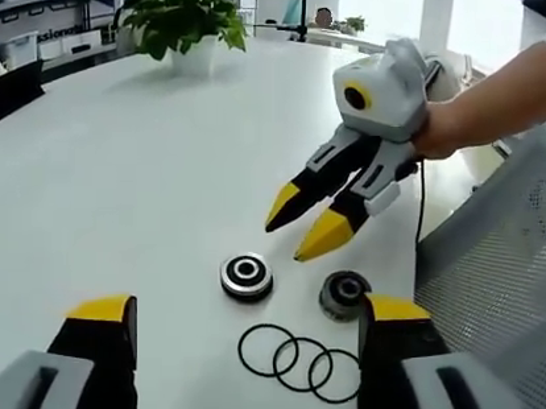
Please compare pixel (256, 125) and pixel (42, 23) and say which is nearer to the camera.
pixel (256, 125)
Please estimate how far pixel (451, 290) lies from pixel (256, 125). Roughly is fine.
40 cm
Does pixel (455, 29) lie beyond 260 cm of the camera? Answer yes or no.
yes
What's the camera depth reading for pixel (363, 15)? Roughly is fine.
400 cm
